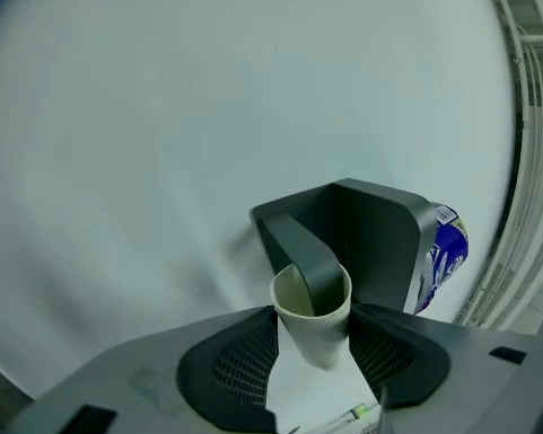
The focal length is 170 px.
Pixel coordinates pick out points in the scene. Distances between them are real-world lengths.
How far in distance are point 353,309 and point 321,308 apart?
1.9 cm

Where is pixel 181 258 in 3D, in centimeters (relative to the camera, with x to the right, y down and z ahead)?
(-8.1, 3.6, 14.6)

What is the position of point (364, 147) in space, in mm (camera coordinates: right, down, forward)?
(88, -71, 145)

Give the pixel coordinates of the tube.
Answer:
(313, 315)

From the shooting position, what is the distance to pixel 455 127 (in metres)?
0.16

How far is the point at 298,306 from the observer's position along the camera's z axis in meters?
0.10

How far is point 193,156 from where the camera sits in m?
0.12

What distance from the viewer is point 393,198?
0.09 m

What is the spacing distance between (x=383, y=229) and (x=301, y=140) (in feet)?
0.31

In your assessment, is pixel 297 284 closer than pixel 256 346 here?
No

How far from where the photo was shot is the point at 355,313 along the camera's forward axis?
0.07 m

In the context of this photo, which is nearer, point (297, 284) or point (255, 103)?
point (297, 284)

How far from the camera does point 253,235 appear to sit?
153 mm

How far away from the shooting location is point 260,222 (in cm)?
14.7

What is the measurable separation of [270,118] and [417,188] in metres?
0.21

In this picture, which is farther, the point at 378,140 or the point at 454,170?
the point at 454,170

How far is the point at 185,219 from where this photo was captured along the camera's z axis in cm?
13.7

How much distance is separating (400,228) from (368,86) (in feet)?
0.47
